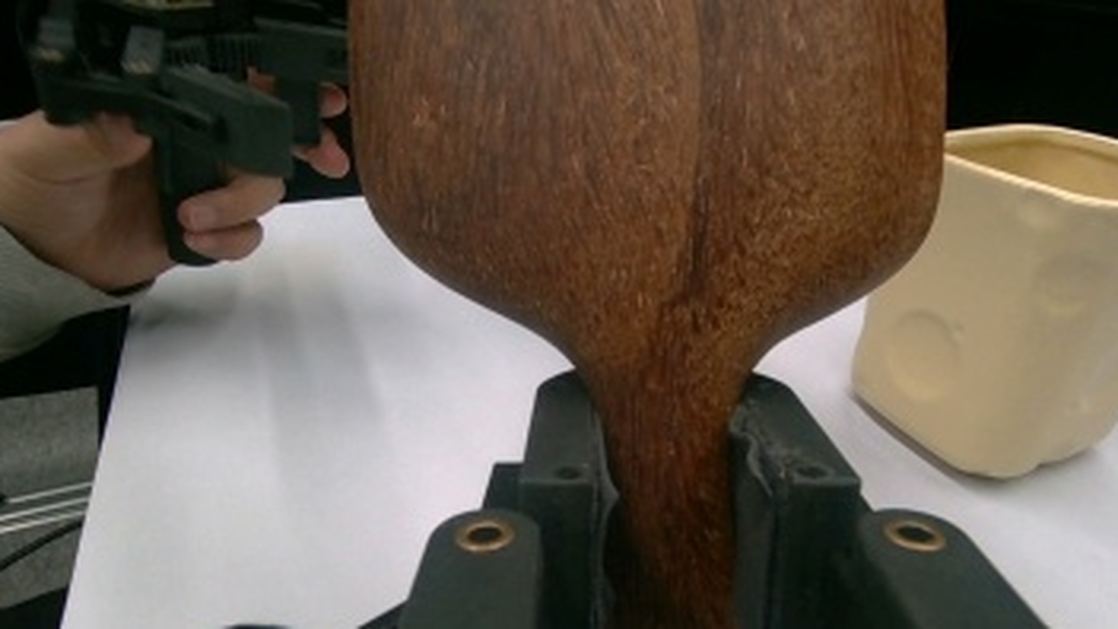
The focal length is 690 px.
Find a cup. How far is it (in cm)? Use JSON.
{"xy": [1017, 325], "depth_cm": 21.9}
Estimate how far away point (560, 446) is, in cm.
7.8
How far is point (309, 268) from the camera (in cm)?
39.1
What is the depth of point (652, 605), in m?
0.082
